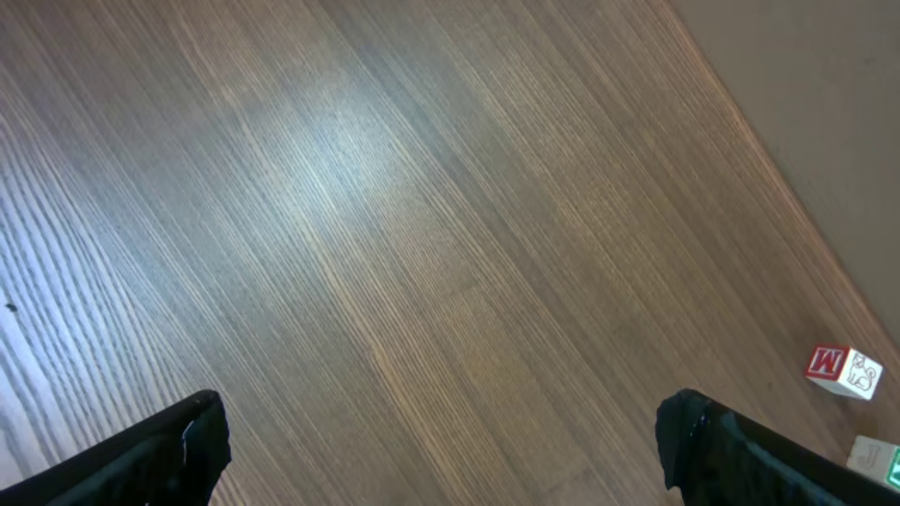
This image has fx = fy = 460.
[INFO] range to the cube at pixel x=841, y=370 from gripper tips: 397 mm.
